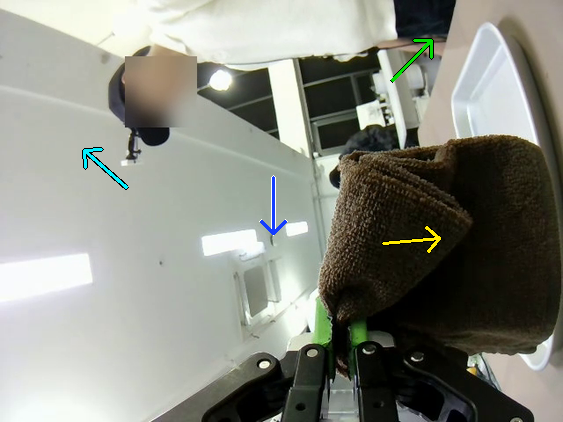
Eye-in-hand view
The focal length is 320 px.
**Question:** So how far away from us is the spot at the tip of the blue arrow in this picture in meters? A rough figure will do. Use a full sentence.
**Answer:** Relative to the camera, the spot at the tip of the blue arrow sits at a depth of 4.1 m.

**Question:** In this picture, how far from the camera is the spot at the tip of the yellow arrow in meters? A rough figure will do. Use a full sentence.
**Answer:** The camera sees the spot at the tip of the yellow arrow at a depth of 0.1 m.

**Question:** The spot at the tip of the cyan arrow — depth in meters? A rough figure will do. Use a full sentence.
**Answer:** The camera's distance to the spot at the tip of the cyan arrow comes out to 1.7 m.

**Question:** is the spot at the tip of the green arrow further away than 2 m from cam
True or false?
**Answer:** false

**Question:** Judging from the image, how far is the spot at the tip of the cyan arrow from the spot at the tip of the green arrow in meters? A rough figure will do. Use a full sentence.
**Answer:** The 3D distance between the spot at the tip of the cyan arrow and the spot at the tip of the green arrow comes to 1.9 m.

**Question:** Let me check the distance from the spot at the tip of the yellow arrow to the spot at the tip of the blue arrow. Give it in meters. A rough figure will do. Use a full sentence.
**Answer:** The actual distance between the spot at the tip of the yellow arrow and the spot at the tip of the blue arrow is close to 4.0 m.

